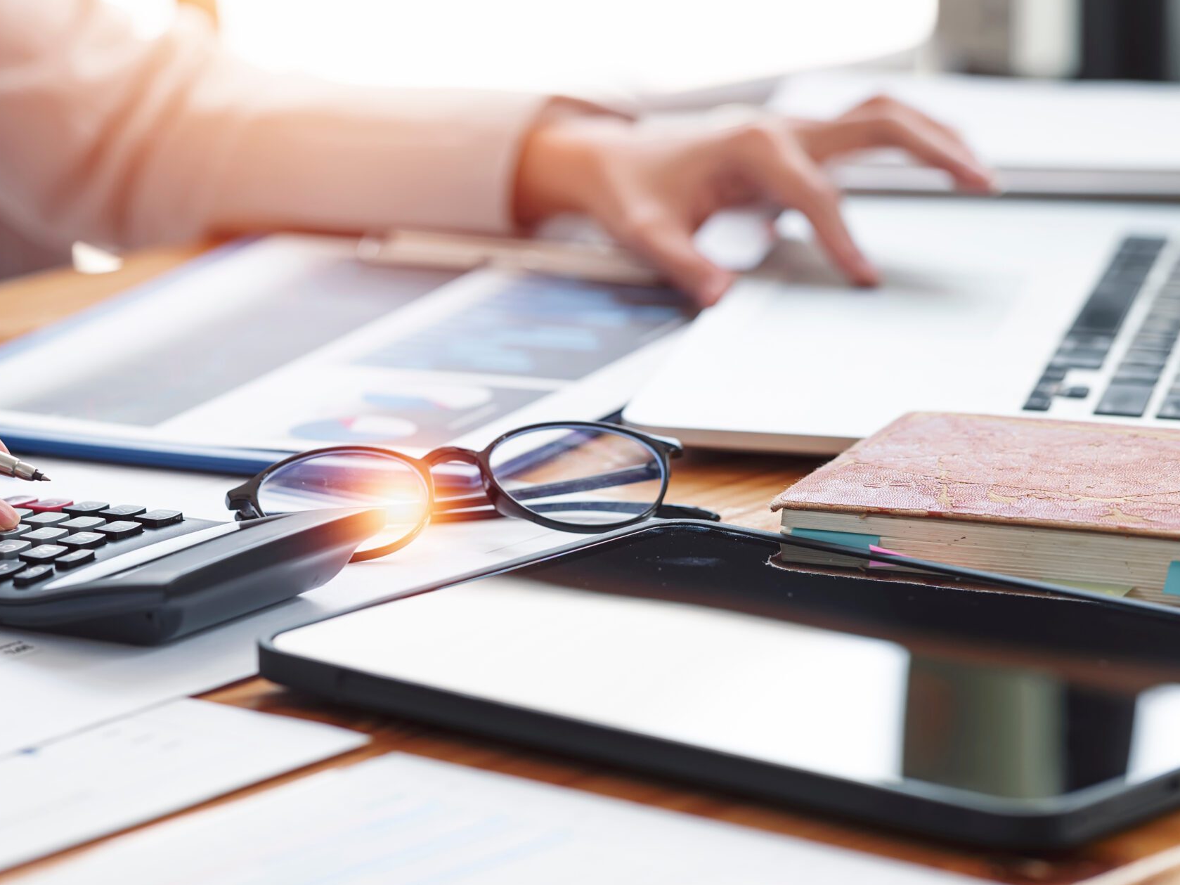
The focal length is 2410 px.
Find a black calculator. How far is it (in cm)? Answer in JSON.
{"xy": [98, 567], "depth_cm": 58.3}
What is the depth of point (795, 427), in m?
0.71
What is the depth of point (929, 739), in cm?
48.6
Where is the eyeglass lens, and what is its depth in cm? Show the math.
Location: (580, 474)
Endpoints: (488, 463), (666, 483)
Apparent size = √((666 - 488)² + (483 - 463)²) = 179 px
Actual size ≈ 5.0 cm
Distance = focal length · actual size / apparent size = 2410 · 5.0 / 179 = 67.3 cm
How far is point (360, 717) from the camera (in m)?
0.54
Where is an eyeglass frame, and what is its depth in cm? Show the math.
Location: (488, 483)
Endpoints: (225, 493), (711, 512)
Apparent size = √((711 - 225)² + (512 - 493)²) = 486 px
Actual size ≈ 13.4 cm
Distance = focal length · actual size / apparent size = 2410 · 13.4 / 486 = 66.4 cm
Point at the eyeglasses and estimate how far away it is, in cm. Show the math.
Location: (481, 483)
Endpoints: (225, 498), (711, 512)
Apparent size = √((711 - 225)² + (512 - 498)²) = 486 px
Actual size ≈ 13.5 cm
Distance = focal length · actual size / apparent size = 2410 · 13.5 / 486 = 66.9 cm
